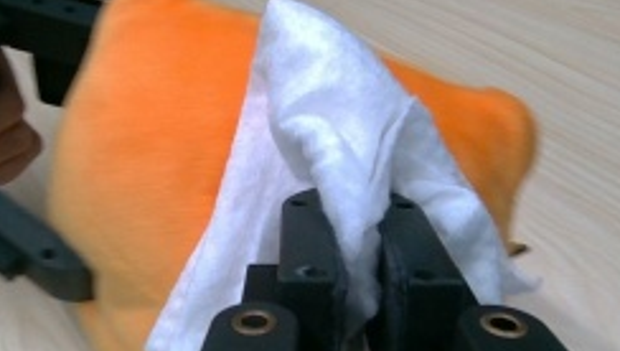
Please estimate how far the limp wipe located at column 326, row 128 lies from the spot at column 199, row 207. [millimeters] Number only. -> 30
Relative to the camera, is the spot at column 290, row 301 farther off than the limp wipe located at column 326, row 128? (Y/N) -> N
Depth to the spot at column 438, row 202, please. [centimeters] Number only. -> 10.8
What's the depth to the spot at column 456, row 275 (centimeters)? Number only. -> 7.5
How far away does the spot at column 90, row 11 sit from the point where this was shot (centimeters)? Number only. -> 18.5
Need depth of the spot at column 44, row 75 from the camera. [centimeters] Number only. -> 19.9
